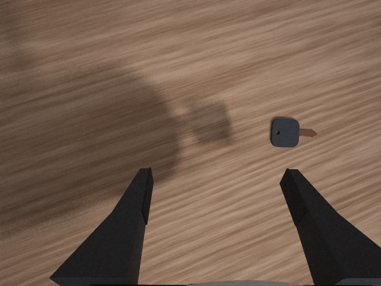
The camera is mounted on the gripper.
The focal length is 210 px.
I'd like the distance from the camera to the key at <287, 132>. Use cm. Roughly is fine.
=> The distance from the camera to the key at <287, 132> is 20 cm.
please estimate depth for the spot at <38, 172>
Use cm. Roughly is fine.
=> Measured from the camera, the spot at <38, 172> is 18 cm away.
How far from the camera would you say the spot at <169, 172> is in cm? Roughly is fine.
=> The distance from the camera to the spot at <169, 172> is 19 cm.
